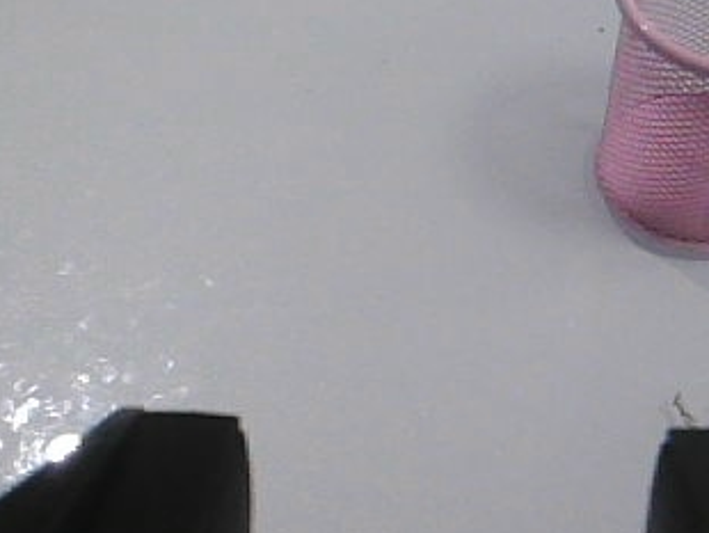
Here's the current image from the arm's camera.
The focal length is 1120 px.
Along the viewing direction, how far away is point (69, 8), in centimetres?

~52.5 cm.

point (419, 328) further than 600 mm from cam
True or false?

False.

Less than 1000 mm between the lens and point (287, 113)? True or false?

True.

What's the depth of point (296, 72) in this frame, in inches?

~19.4 in.

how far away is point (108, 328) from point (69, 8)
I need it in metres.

~0.178 m.

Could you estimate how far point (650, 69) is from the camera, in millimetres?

~367 mm.

